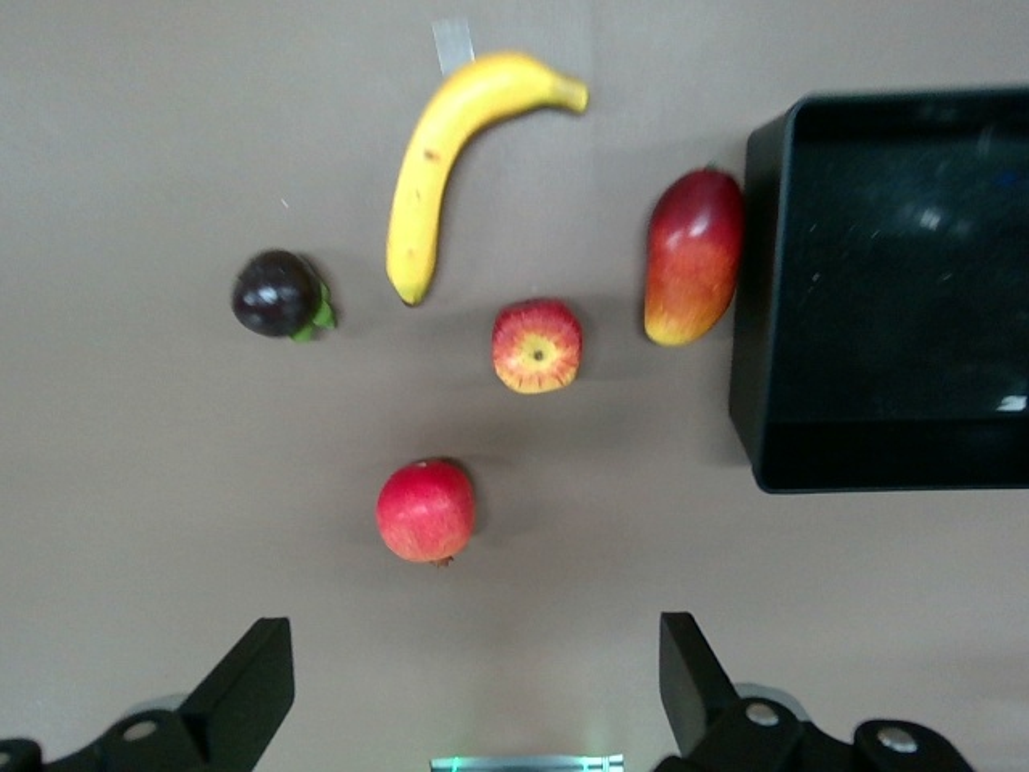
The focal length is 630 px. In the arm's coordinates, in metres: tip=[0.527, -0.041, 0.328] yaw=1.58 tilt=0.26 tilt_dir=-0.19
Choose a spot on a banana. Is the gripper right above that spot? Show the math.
Banana: at (505, 84)
Spot straight below the gripper: (523, 349)
Offset right in the image: about -0.009 m
Offset up in the image: about 0.166 m
Image right, in the arm's axes = (cos(yaw), sin(yaw)) = (cos(1.58), sin(1.58)) = (-0.009, 1.000)
Image up, in the arm's axes = (-sin(yaw), cos(yaw)) = (-1.000, -0.009)
Move = offset right * image right + offset up * image up = -0.009 * (-0.009, 1.000) + 0.166 * (-1.000, -0.009) = (-0.166, -0.010) m
Goal = tip + move = (0.527, -0.041) + (-0.166, -0.010) = (0.361, -0.051) m
Length of the move = sqrt((-0.166)^2 + (-0.010)^2) = 0.166 m
Lined up (within 0.02 m)? 0.166 >= 0.02, so no
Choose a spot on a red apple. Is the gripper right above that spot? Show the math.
Red apple: at (537, 333)
Spot straight below the gripper: (523, 349)
Offset right in the image: about 0.010 m
Offset up in the image: about 0.011 m
Image right, in the arm's axes = (cos(yaw), sin(yaw)) = (cos(1.58), sin(1.58)) = (-0.009, 1.000)
Image up, in the arm's axes = (-sin(yaw), cos(yaw)) = (-1.000, -0.009)
Move = offset right * image right + offset up * image up = 0.010 * (-0.009, 1.000) + 0.011 * (-1.000, -0.009) = (-0.011, 0.010) m
Goal = tip + move = (0.527, -0.041) + (-0.011, 0.010) = (0.516, -0.031) m
Length of the move = sqrt((-0.011)^2 + 0.010^2) = 0.015 m
Lined up (within 0.02 m)? 0.015 < 0.02, so yes
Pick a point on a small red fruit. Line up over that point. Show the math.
Small red fruit: at (426, 502)
Spot straight below the gripper: (523, 349)
Offset right in the image: about -0.074 m
Offset up in the image: about -0.117 m
Image right, in the arm's axes = (cos(yaw), sin(yaw)) = (cos(1.58), sin(1.58)) = (-0.009, 1.000)
Image up, in the arm's axes = (-sin(yaw), cos(yaw)) = (-1.000, -0.009)
Move = offset right * image right + offset up * image up = -0.074 * (-0.009, 1.000) + (-0.117) * (-1.000, -0.009) = (0.118, -0.073) m
Goal = tip + move = (0.527, -0.041) + (0.118, -0.073) = (0.645, -0.114) m
Length of the move = sqrt(0.118^2 + (-0.073)^2) = 0.139 m
Lined up already (within 0.02 m)? 0.139 >= 0.02, so no
